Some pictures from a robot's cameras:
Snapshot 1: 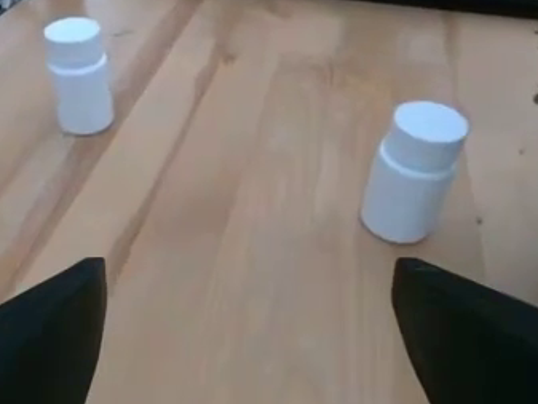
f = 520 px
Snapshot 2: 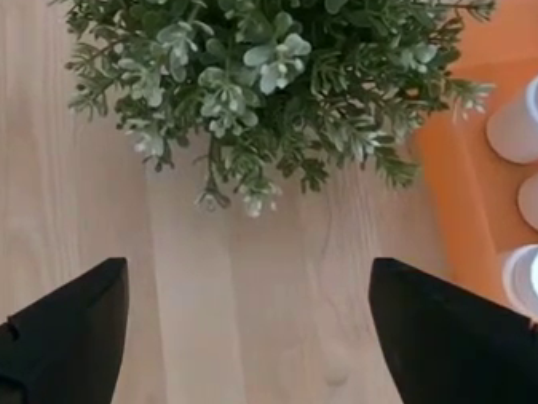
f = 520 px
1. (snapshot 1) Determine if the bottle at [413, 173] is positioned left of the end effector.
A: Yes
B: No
B
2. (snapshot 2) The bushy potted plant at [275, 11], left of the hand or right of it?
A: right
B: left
A
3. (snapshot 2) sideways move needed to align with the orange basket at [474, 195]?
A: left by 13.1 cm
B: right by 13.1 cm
B
